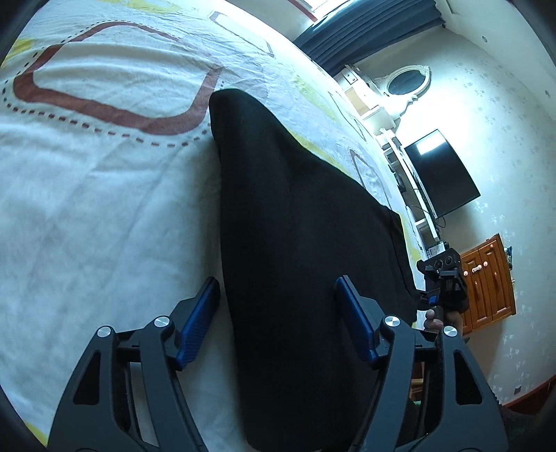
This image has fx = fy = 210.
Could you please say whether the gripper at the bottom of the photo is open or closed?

It is open.

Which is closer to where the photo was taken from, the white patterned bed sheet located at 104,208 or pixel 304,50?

the white patterned bed sheet located at 104,208

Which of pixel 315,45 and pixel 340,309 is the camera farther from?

pixel 315,45

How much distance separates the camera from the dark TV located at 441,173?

1.515 metres

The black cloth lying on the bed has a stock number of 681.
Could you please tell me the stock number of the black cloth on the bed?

The stock number of the black cloth is 681.

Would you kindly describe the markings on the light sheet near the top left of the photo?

It has a thick brownish curved line with a row of small dark dots running alongside it.

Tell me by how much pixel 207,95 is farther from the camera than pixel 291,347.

0.090 metres

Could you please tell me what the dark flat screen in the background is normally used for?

It is normally used for watching programmes and videos.

